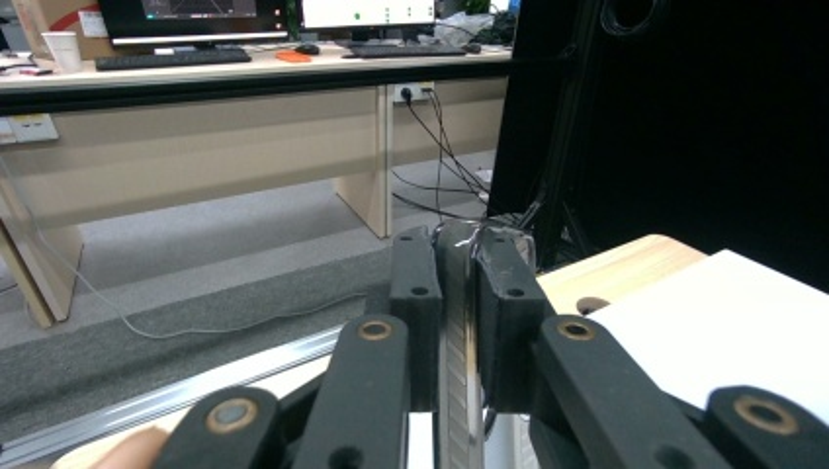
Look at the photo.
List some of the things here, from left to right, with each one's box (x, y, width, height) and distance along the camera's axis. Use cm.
- white power socket: [8, 113, 51, 30], 113.4 cm
- white paper cup: [41, 31, 41, 43], 119.4 cm
- black keyboard: [94, 49, 158, 21], 143.4 cm
- black keyboard: [350, 45, 115, 14], 158.3 cm
- white power socket: [393, 82, 41, 22], 158.0 cm
- white paper sheet: [590, 250, 239, 174], 47.0 cm

